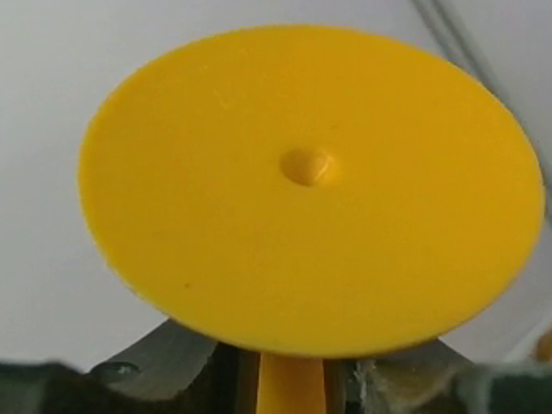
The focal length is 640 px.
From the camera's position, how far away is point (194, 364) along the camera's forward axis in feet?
0.26

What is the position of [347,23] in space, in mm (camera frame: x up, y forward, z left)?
(223, 764, -87)

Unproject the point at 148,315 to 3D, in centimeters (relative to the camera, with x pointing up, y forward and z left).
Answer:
(-12.2, 73.8, 14.4)

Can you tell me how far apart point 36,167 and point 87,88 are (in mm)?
102

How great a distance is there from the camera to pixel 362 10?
766 millimetres

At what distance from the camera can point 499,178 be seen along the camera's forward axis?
99 millimetres

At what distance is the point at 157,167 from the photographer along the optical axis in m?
0.10

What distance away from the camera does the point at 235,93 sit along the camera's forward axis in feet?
0.37

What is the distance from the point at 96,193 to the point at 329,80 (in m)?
0.05

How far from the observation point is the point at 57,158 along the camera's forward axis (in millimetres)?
708

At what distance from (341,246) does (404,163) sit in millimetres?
20

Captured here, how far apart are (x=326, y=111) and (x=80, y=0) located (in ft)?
2.19

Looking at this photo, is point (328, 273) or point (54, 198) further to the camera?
point (54, 198)

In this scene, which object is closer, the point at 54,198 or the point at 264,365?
the point at 264,365

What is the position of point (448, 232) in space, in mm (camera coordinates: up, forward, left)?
(-4, 92, -25)

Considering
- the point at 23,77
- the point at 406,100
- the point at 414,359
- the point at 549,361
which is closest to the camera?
the point at 414,359

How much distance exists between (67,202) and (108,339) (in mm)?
160

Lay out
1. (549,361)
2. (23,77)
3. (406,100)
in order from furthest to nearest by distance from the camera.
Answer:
1. (549,361)
2. (23,77)
3. (406,100)

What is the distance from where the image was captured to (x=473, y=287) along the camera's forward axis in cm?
8.6

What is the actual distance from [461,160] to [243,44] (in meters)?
0.05

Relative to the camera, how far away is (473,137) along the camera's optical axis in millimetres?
105

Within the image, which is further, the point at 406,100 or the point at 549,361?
the point at 549,361

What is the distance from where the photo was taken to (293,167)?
10.3 cm
